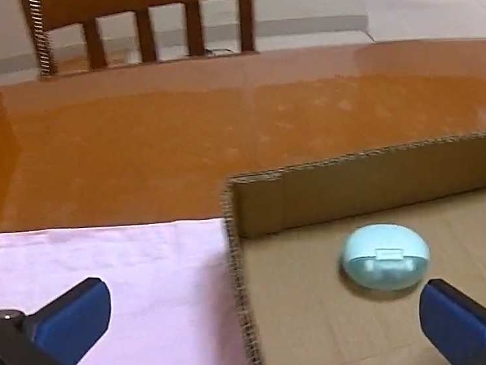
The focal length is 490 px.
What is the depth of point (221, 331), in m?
0.313
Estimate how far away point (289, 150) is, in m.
0.445
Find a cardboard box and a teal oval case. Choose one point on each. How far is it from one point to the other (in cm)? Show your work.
Cardboard box: at (331, 347), depth: about 28.9 cm
Teal oval case: at (382, 255), depth: about 31.2 cm
Gap across the image: about 6.5 cm
Depth gap = 31.2 - 28.9 = 2.3 cm
Straight-line distance = sqrt(gap across the image^2 + depth gap^2) = sqrt(6.5^2 + 2.3^2) = 6.9 cm
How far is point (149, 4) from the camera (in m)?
0.736
